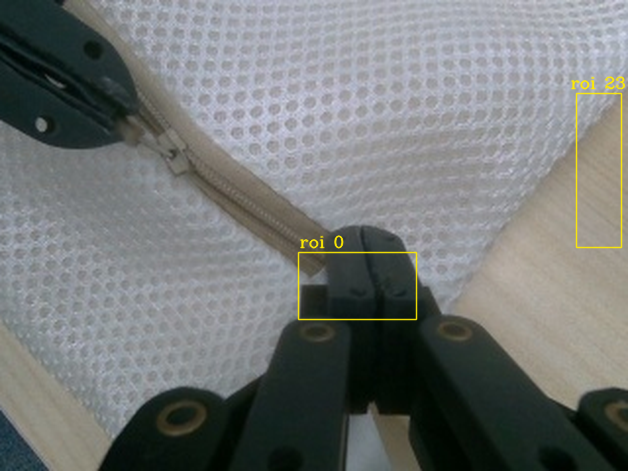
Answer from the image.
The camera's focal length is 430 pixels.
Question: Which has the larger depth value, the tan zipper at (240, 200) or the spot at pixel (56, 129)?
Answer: the tan zipper at (240, 200)

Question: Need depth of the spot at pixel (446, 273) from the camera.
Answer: 104 mm

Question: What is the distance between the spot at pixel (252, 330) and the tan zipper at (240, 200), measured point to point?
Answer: 32 mm

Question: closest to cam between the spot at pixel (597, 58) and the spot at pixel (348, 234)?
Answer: the spot at pixel (348, 234)

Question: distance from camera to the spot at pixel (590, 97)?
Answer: 112 mm

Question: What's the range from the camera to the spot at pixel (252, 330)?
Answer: 100 mm

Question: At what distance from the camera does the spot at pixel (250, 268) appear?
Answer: 109 mm

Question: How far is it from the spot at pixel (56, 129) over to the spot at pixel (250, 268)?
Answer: 52 mm

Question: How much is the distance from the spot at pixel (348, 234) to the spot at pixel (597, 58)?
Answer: 88 mm

